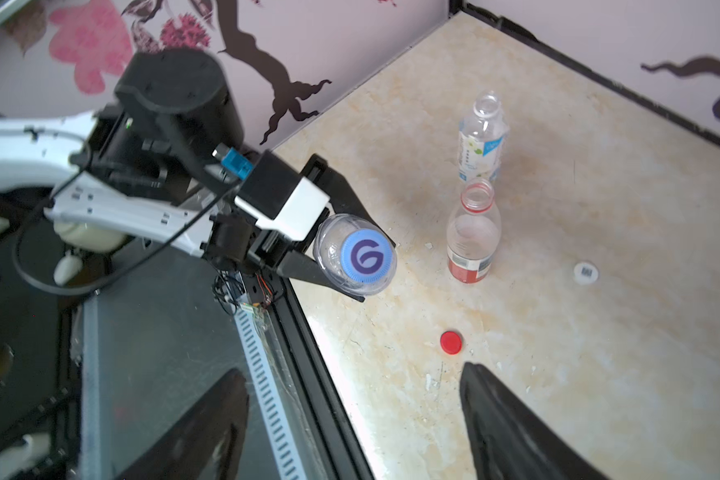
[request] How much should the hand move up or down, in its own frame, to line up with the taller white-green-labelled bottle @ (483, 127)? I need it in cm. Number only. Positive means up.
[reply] +3.2
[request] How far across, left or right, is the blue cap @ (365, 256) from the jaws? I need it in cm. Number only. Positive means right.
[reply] +0.5
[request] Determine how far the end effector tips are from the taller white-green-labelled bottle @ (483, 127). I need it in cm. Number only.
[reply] 35.1
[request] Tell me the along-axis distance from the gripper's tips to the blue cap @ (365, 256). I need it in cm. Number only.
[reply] 7.2
